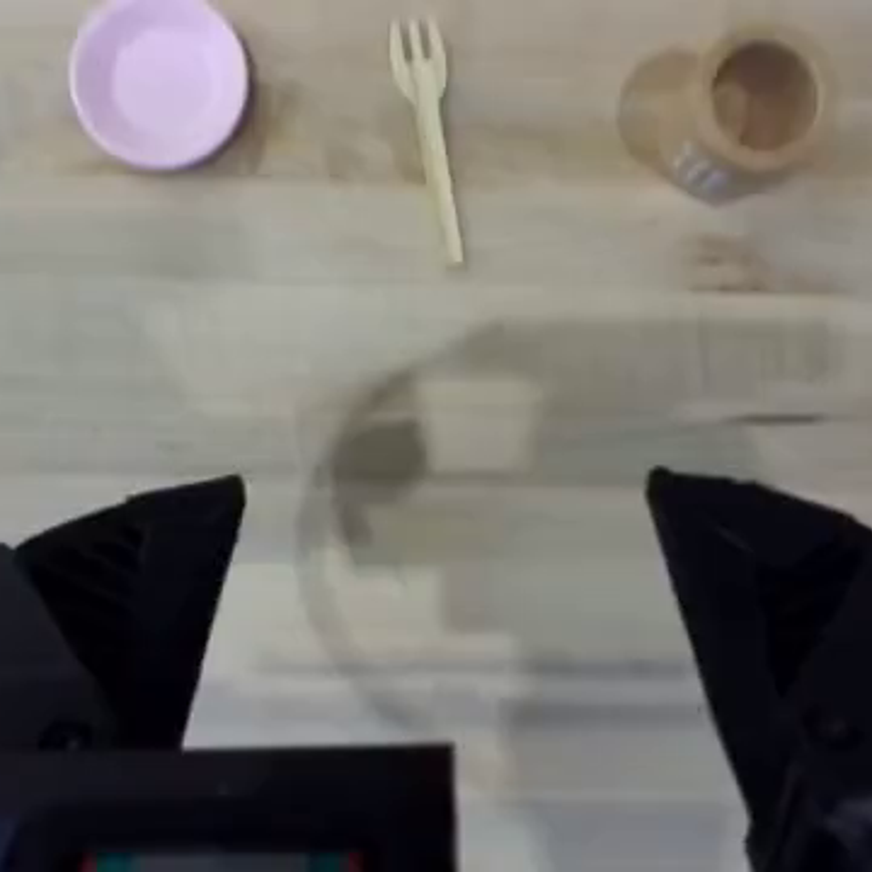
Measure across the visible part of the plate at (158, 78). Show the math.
Real size ≈ 8.1 cm
Edge pixels: (69, 85), (250, 85)
Apparent size = 250 − 69 = 181 px
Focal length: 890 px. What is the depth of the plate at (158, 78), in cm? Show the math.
Distance from the camera = focal length × real size ÷ apparent size = 890 × 8.1 ÷ 181 = 39.8 cm
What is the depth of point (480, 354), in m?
0.411
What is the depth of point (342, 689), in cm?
41.2
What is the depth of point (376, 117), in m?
0.408
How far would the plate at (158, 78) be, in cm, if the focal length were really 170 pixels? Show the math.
Distance from the camera = focal length × real size ÷ apparent size = 170 × 8.1 ÷ 181 = 7.6 cm
